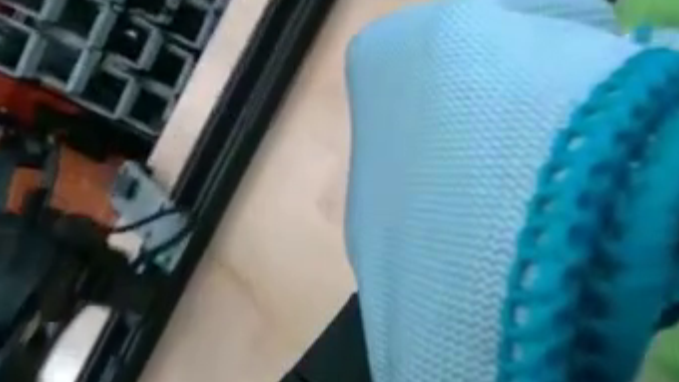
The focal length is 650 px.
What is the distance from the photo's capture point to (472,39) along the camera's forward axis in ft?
0.240

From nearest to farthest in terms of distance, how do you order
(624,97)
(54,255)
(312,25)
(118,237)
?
1. (624,97)
2. (54,255)
3. (312,25)
4. (118,237)

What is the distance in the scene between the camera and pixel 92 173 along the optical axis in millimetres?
2207

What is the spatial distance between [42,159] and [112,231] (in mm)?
1757

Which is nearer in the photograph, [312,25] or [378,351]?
[378,351]

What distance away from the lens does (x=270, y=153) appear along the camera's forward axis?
585 millimetres

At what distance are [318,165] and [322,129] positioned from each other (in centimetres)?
3.3

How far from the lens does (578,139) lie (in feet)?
0.192

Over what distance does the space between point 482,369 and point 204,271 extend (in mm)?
557

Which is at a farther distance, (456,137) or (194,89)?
(194,89)

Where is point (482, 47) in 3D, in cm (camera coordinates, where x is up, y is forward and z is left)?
(1.6, 7.2, -1.6)

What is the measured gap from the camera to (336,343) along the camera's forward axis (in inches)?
3.25

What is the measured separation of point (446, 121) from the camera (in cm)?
6.9

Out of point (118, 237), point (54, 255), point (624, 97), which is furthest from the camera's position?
point (118, 237)

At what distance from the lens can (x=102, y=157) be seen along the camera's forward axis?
2.306 meters

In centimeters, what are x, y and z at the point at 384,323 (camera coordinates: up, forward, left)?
(-1.5, 7.1, -0.5)

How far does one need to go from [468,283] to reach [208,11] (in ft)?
7.410

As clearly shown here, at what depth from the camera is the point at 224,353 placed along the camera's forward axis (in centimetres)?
53.9

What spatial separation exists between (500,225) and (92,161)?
2.345m

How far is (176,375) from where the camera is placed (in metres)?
0.575

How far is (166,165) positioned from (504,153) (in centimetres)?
66.9

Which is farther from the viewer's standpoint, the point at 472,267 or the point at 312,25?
the point at 312,25

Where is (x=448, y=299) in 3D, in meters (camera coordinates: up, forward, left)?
(-0.010, 0.062, -0.010)
